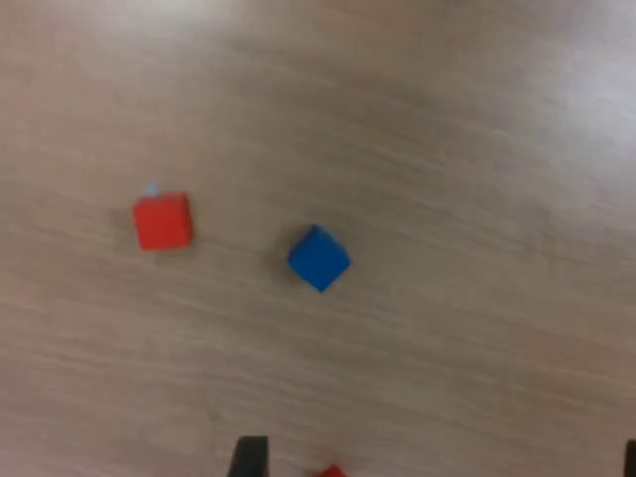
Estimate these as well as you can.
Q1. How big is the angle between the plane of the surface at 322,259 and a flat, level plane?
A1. ~4 degrees.

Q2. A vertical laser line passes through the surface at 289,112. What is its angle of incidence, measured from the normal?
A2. ~0 degrees.

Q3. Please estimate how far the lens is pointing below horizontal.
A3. ~77 degrees.

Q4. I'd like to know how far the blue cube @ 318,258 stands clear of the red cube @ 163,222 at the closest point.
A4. ~2.1 inches.

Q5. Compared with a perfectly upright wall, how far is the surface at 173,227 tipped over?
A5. ~87 degrees.

